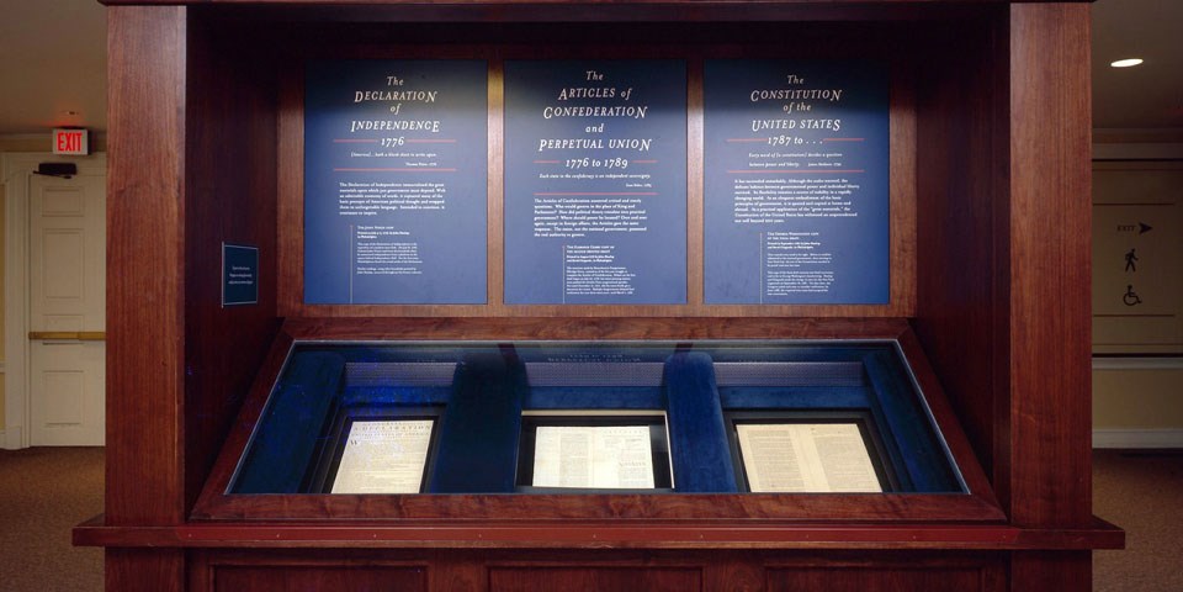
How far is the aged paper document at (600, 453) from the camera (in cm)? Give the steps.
Opposite edges: (533, 460), (652, 460)
Real size ≈ 30.5 cm
Size in the image = 652 - 533 = 119 px
Focal length ≈ 690 px
Depth = focal length · real size / size in the image = 690 · 30.5 / 119 = 176.8 cm
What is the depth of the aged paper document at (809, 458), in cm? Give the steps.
Opposite edges: (741, 458), (871, 458)
Real size ≈ 33.0 cm
Size in the image = 871 - 741 = 130 px
Depth = focal length · real size / size in the image = 690 · 33.0 / 130 = 175.2 cm
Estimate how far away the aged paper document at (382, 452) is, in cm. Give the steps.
Opposite edges: (340, 457), (428, 456)
Real size ≈ 22.6 cm
Size in the image = √((428 - 340)² + (457 - 456)²) = 88 px
Depth = focal length · real size / size in the image = 690 · 22.6 / 88 = 177.2 cm
